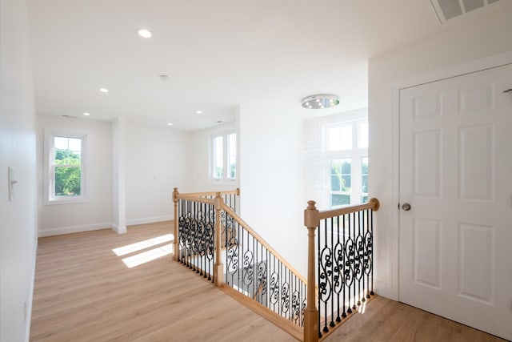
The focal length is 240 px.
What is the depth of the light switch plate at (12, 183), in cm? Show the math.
Opposite edges: (10, 166), (11, 200)
Actual size ≈ 15.9 cm
Size in the image = √((11 − 10)² + (200 − 166)²) = 34 px
Distance = focal length × actual size / size in the image = 240 × 15.9 / 34 = 112.2 cm
